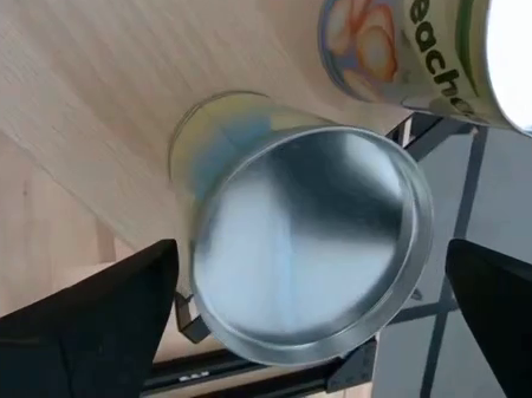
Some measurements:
move to the can at (504, 50) in tool frame ... right by 4.9 cm, up by 5.4 cm, forward by 1.3 cm
